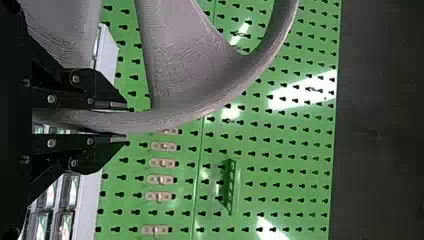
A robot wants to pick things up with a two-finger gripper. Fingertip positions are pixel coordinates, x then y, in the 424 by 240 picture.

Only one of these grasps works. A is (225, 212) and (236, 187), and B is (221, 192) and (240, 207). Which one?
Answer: B

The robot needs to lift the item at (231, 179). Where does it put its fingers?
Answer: [[220, 183], [242, 193]]

